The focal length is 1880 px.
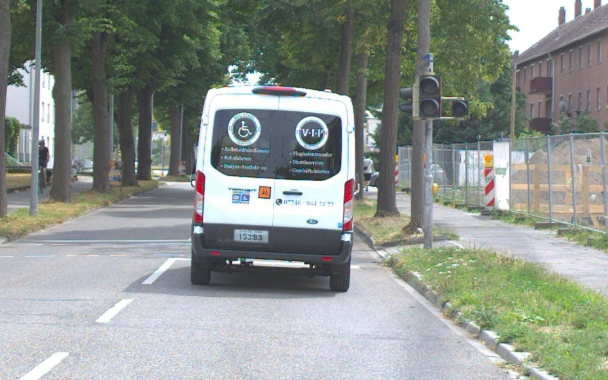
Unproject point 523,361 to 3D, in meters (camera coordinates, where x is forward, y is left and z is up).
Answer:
(15.64, -1.83, -1.42)

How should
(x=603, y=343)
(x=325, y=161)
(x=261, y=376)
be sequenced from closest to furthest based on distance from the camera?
(x=261, y=376)
(x=603, y=343)
(x=325, y=161)

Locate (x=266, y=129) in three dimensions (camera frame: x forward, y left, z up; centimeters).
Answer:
(2222, 44, 71)

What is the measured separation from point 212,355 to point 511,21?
30.5 m

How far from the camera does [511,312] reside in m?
18.3

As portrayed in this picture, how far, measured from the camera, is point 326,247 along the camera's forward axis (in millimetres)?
22098

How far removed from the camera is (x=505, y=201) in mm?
50057

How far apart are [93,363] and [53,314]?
482cm

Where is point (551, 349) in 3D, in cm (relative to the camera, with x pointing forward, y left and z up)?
(1578, -209, -133)

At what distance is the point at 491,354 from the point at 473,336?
1811 millimetres

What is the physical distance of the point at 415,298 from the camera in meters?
23.9

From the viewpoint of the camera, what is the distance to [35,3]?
43.8m

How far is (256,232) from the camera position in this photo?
22.1 meters

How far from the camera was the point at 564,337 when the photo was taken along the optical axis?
17406mm

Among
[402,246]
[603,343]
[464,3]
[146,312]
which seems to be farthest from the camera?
[464,3]

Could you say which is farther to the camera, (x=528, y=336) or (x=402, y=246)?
(x=402, y=246)

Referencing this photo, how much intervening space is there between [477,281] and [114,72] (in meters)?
40.3

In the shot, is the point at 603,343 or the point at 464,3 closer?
the point at 603,343

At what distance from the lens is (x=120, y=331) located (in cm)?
1717

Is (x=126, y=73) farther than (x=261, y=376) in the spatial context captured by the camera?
Yes

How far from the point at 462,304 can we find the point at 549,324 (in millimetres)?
3395

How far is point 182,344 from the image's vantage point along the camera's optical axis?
16.1m

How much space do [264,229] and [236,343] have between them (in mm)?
5788
